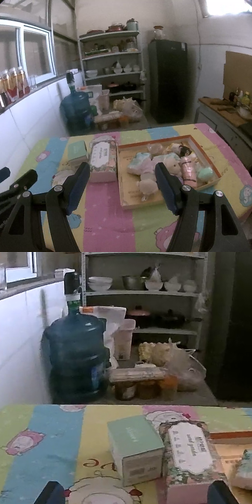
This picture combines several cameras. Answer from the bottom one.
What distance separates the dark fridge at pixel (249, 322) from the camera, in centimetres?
174.8
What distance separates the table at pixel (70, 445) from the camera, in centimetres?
42.2
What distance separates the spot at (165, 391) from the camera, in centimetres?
108.8
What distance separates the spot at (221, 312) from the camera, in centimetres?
189.1
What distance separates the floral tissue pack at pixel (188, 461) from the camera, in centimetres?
30.6
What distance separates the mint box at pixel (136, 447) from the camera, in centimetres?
32.3
